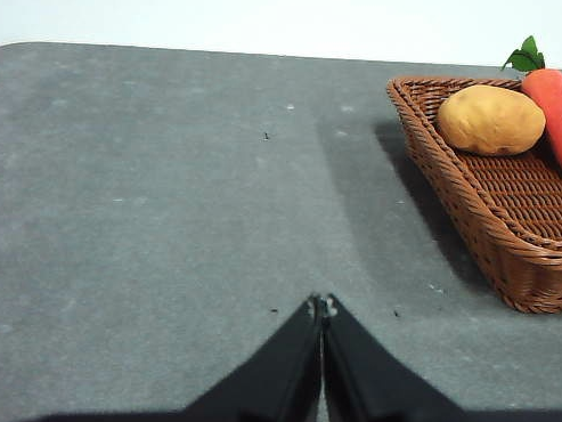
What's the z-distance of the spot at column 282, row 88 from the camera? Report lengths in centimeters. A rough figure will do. 62
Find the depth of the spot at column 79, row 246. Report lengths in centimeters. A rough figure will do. 34
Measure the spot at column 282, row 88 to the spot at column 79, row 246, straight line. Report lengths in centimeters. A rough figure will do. 35
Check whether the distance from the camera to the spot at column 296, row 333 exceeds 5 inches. no
